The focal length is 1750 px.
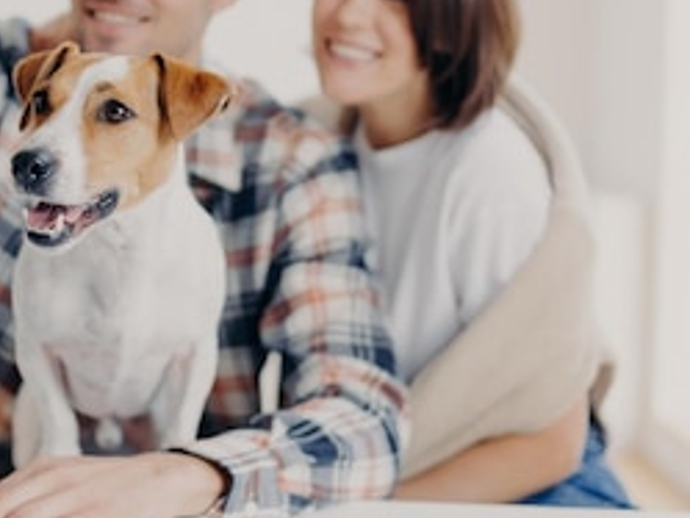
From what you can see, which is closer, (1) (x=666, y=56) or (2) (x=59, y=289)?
(2) (x=59, y=289)

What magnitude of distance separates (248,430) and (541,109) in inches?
29.1

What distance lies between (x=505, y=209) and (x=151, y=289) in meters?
0.55

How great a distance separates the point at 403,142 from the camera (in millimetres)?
1923

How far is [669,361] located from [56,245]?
3.12 m

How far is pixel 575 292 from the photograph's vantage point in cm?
194

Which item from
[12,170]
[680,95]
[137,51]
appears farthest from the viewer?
[680,95]

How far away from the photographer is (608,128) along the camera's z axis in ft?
15.8

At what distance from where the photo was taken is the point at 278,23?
484cm

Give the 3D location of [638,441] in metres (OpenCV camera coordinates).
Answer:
(0.72, 0.45, 4.44)

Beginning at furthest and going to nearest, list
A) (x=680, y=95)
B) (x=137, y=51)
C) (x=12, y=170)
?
(x=680, y=95) → (x=137, y=51) → (x=12, y=170)

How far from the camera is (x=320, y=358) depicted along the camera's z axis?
165 centimetres

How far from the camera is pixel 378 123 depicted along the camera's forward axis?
1.91 meters

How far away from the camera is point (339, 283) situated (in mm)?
1694

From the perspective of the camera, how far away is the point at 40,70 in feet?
4.79

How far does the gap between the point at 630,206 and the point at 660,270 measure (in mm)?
170

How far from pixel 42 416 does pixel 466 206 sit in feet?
1.85

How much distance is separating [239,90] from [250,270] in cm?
17

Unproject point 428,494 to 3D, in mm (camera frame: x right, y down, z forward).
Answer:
(89, 255, 1916)

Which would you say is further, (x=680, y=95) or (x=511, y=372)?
(x=680, y=95)

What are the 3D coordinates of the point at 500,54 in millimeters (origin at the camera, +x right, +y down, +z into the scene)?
(164, -219, 1906)

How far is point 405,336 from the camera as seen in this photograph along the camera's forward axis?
1934 mm
